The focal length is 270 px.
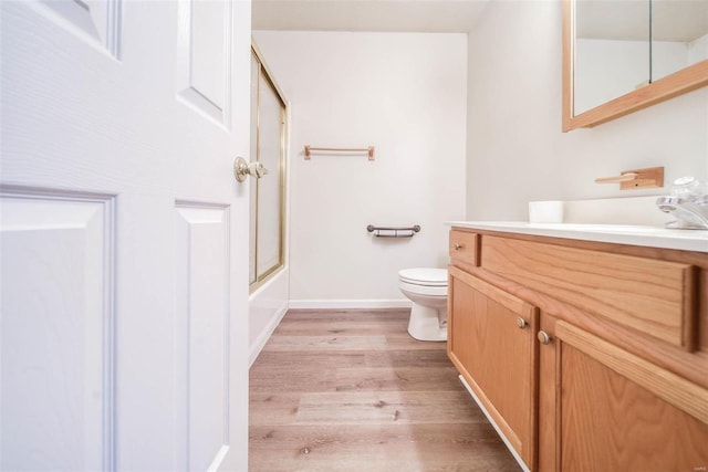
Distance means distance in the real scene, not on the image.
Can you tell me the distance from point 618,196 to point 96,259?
4.72 feet

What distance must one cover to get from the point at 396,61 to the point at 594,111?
164cm

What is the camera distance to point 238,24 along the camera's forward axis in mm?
637

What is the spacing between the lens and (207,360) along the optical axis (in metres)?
0.52

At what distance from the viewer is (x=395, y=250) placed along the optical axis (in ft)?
7.64

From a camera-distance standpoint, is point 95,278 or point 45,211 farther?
point 95,278

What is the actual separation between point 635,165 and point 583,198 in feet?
0.74

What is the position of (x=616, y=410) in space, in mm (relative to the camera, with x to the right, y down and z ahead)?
(477, 318, 492)

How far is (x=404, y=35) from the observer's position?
87.4 inches

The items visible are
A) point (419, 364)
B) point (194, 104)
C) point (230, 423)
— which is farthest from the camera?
point (419, 364)

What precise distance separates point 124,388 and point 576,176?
1.59 meters

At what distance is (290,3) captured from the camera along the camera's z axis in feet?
6.43

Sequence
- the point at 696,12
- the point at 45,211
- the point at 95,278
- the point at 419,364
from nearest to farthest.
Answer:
the point at 45,211 < the point at 95,278 < the point at 696,12 < the point at 419,364

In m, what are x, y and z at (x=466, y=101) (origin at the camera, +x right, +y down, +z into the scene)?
(0.94, -1.13, 2.27)

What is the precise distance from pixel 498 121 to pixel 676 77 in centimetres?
107

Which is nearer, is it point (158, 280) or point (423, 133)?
point (158, 280)

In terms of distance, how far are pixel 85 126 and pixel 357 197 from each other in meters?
2.06

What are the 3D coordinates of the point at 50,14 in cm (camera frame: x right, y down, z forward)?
(-29, -21, 26)

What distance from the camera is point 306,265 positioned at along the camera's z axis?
2.32m

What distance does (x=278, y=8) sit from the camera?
2.00 m

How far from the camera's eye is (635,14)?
3.08ft

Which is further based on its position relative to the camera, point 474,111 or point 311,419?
point 474,111

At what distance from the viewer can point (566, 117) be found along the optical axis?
3.89ft
